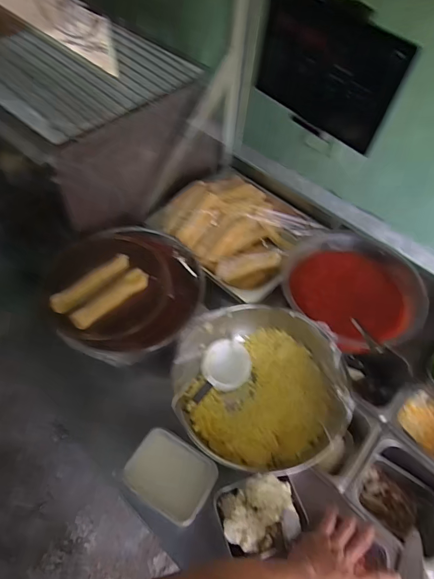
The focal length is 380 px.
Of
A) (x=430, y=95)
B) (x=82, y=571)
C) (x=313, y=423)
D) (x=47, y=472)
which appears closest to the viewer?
(x=313, y=423)

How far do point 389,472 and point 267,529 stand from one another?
31.8 cm

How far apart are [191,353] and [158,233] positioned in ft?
0.944

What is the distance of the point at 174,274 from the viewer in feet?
2.845

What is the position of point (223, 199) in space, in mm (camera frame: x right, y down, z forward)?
(16, -219, 923)

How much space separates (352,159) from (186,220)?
1.507 meters

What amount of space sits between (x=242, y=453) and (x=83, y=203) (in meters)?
0.597

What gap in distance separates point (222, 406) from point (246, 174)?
654mm

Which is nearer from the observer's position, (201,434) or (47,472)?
(201,434)

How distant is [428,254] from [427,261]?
36 millimetres

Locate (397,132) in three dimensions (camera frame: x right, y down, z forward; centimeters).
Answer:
(86.2, -74.6, 180.4)

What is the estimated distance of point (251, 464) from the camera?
0.641 m

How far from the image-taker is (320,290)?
33.96 inches

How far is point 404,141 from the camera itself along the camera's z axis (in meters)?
1.820

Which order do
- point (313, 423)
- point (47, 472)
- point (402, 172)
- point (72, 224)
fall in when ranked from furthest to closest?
1. point (402, 172)
2. point (47, 472)
3. point (72, 224)
4. point (313, 423)

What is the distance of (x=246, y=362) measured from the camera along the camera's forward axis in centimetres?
74.6

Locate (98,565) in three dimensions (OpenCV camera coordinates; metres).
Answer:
(-0.382, 0.886, 1.217)

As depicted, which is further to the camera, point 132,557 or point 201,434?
point 132,557

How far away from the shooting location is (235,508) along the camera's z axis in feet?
1.977

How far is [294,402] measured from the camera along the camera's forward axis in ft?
2.295

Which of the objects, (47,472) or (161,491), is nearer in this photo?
(161,491)

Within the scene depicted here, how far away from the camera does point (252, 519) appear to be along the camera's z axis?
23.46 inches

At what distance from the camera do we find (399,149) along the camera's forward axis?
6.101ft
